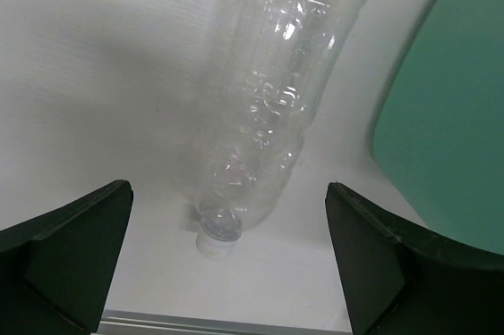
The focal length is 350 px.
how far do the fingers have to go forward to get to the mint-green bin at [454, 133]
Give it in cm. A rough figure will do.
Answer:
5 cm
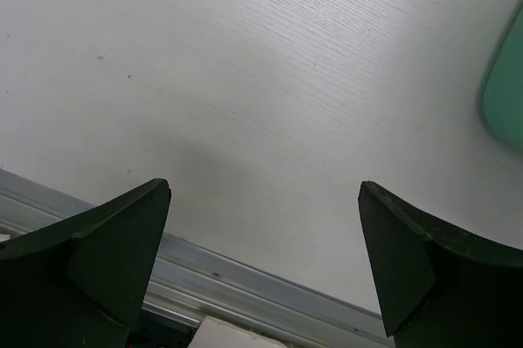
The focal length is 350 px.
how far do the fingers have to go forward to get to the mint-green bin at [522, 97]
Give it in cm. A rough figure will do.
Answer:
13 cm
